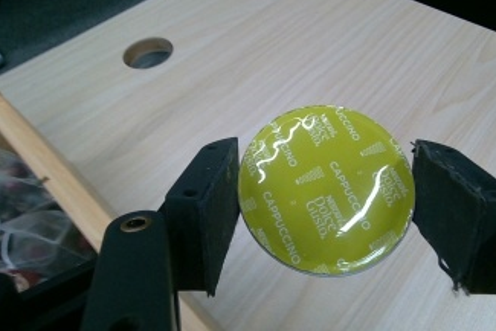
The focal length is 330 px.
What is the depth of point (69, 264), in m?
0.156
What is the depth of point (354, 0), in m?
0.385
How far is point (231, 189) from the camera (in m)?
0.087
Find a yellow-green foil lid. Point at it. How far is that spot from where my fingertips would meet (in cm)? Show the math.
Where the fingertips would meet: at (325, 170), depth: about 11.4 cm
Yellow-green foil lid: at (327, 182), depth: about 8.5 cm
Forward = object depth - fingertip depth = 8.5 - 11.4 = -2.9 cm
Right of the fingertips: about -0.2 cm
Down from the fingertips: about 0.1 cm
Distance = sqrt(forward^2 + right^2 + down^2) = sqrt((-2.9)^2 + (-0.2)^2 + 0.1^2) = 2.9 cm
